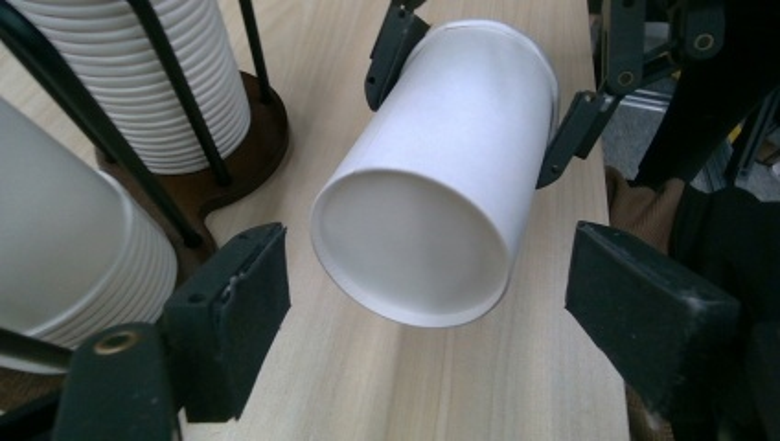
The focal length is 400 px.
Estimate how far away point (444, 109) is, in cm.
10.6
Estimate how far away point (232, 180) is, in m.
0.217
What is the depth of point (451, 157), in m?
0.093
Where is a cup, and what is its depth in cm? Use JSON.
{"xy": [420, 208], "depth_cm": 9.5}
